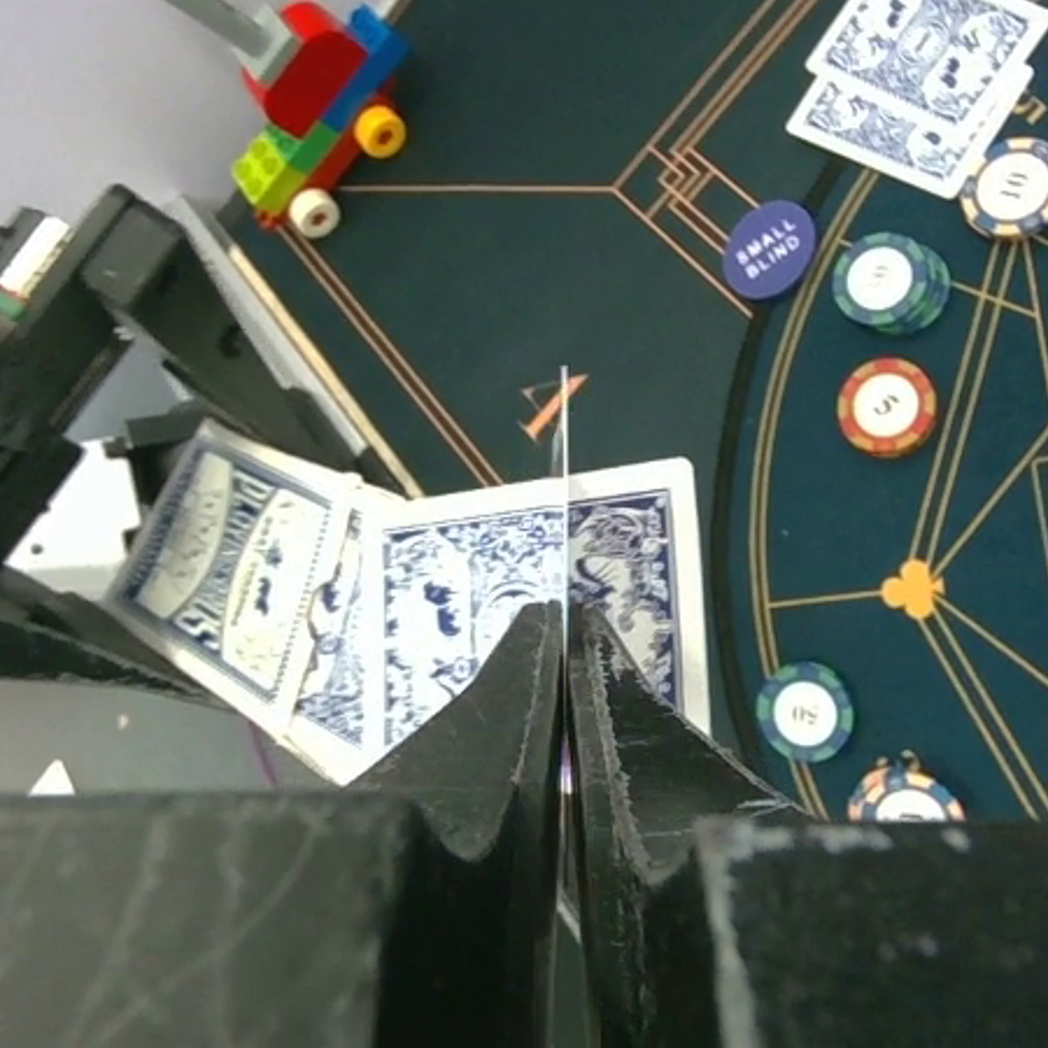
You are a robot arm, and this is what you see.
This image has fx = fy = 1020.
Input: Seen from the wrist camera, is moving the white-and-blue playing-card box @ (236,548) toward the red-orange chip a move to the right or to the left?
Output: Right
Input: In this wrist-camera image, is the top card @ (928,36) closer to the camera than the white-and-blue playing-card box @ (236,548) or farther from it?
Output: Farther
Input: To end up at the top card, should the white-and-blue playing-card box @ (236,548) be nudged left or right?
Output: Right
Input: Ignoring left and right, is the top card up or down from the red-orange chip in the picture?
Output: Up
